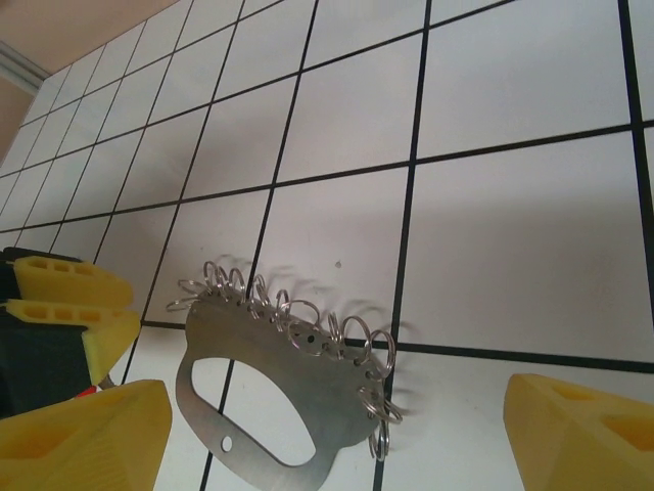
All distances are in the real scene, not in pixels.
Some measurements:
Operator: Judging from the image, how far is the point at (213, 362) from the point at (582, 238)?
Robot: About 21 cm, straight-line.
Operator: Given the point at (268, 433) and the point at (582, 238), return the one farther from the camera.
Robot: The point at (268, 433) is the more distant one.
Operator: Depth of the point at (532, 38) from the viewer?
Robot: Somewhere near 21 cm.
